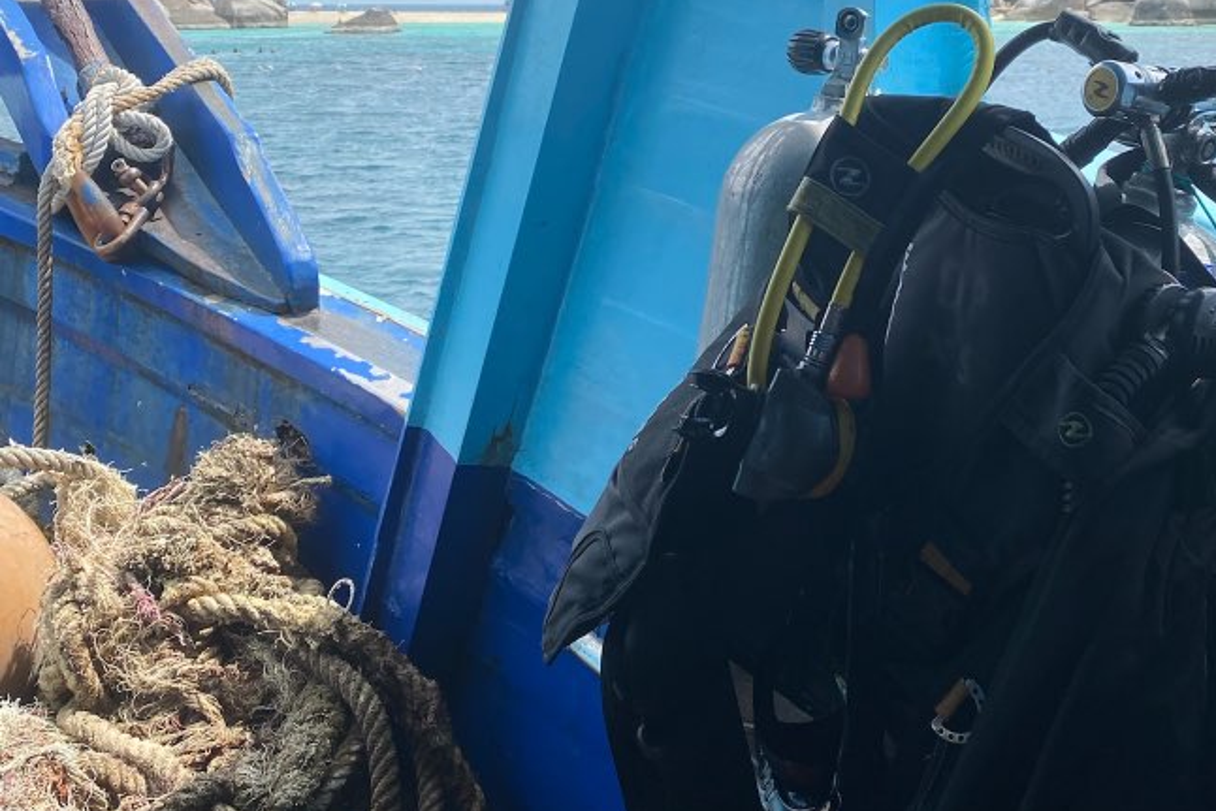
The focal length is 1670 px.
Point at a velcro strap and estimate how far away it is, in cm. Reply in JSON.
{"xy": [851, 187], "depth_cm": 102.3}
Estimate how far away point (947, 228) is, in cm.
100.3
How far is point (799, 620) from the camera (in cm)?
106.8
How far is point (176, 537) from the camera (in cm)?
219.2
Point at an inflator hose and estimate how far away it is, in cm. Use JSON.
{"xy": [915, 162], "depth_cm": 101.5}
